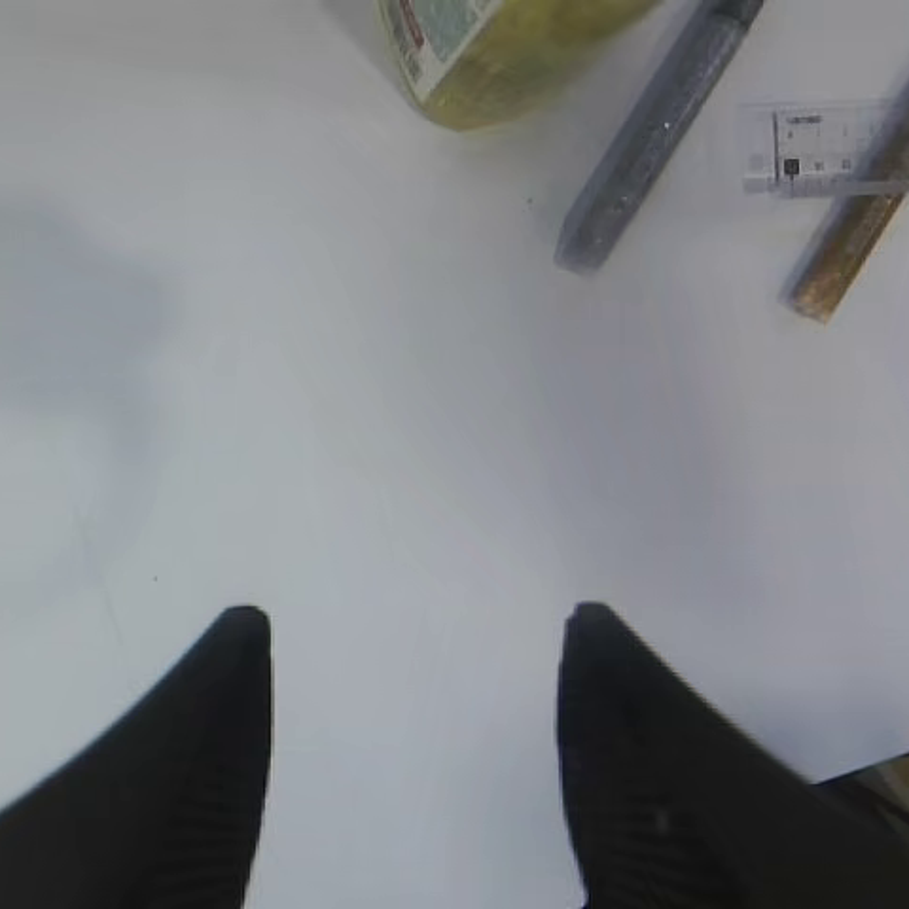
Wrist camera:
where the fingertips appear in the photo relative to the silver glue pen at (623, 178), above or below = below
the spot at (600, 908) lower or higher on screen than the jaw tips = lower
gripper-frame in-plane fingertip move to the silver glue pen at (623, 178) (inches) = right: 2.8 and up: 1.4
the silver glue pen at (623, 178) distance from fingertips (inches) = 9.3
